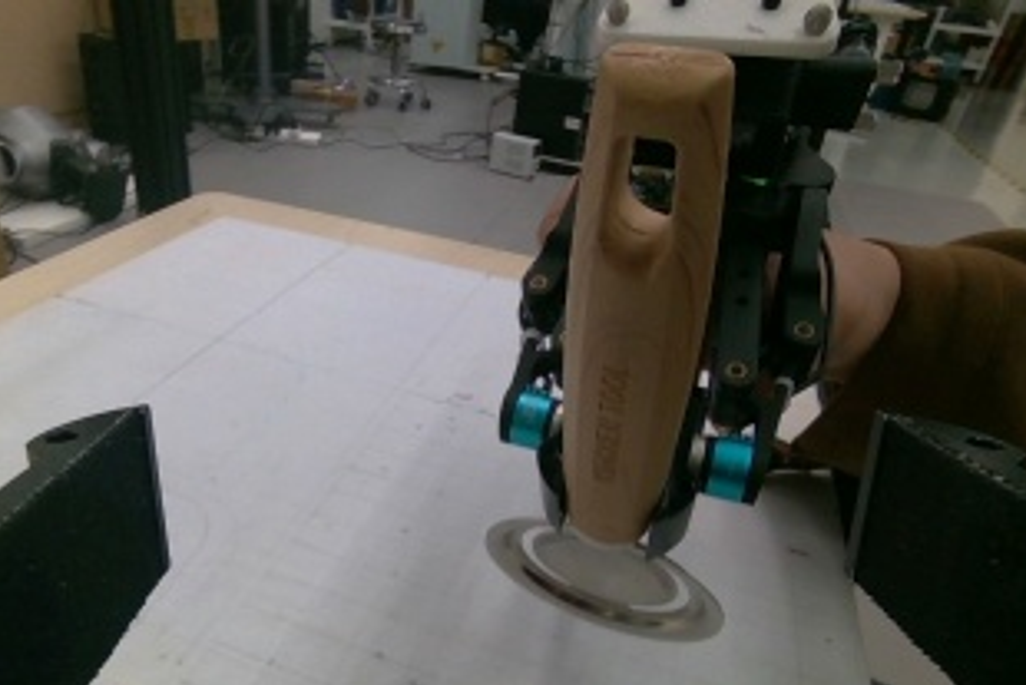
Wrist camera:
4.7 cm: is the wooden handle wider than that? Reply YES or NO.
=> NO
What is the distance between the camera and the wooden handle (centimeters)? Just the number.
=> 12.7
